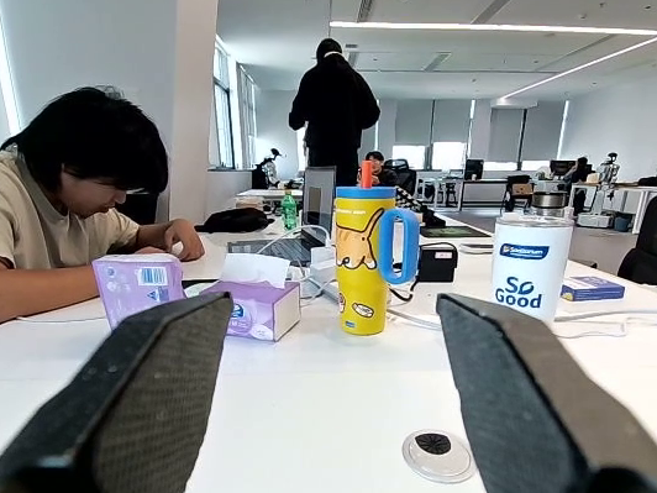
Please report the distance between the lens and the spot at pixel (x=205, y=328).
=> Roughly 8.1 centimetres.
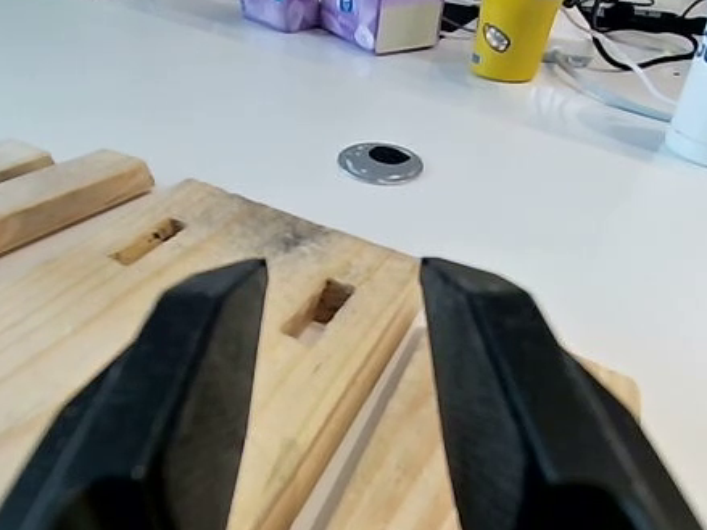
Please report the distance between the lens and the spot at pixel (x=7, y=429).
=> Roughly 13.4 centimetres.
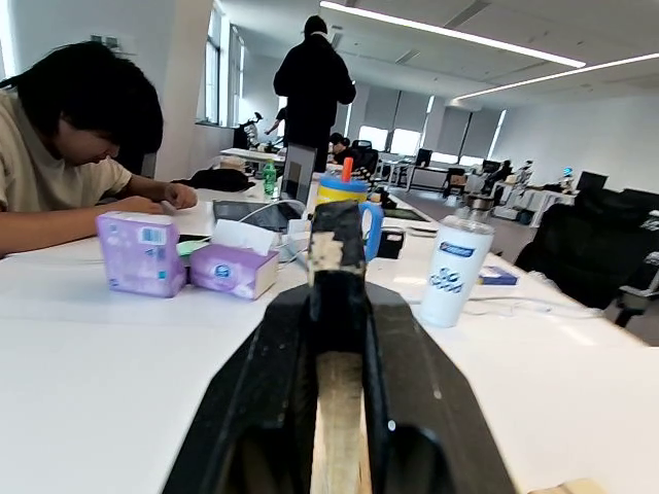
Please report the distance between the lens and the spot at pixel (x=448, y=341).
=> Roughly 49.0 centimetres.
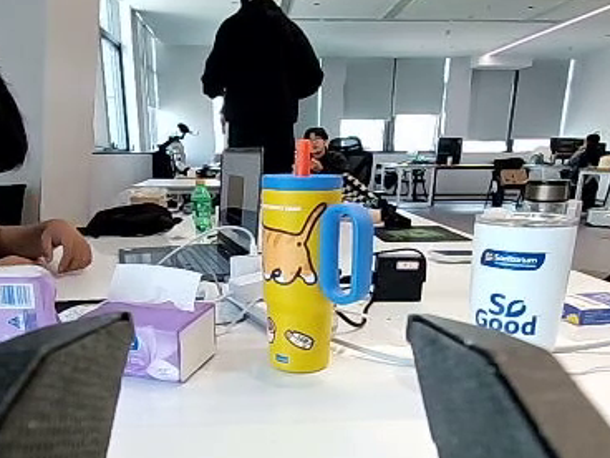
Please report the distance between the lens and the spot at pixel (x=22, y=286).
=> Roughly 44.3 centimetres.
